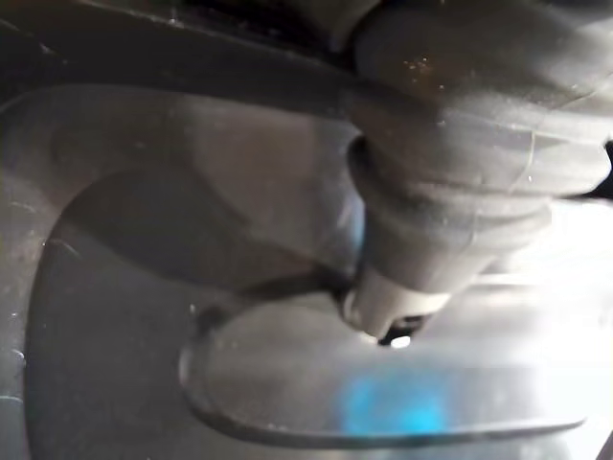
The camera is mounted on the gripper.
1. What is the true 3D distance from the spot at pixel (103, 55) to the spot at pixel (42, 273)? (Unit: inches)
2.4 inches
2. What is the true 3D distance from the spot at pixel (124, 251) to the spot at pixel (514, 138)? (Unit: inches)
4.0 inches
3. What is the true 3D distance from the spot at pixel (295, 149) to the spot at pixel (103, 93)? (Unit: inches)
2.1 inches
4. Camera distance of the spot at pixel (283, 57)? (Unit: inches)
2.6 inches
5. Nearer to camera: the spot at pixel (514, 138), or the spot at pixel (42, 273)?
the spot at pixel (514, 138)
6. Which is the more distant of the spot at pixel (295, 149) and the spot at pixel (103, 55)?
the spot at pixel (295, 149)
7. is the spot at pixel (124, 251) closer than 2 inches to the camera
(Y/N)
N
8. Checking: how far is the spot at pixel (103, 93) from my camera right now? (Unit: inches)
3.0 inches
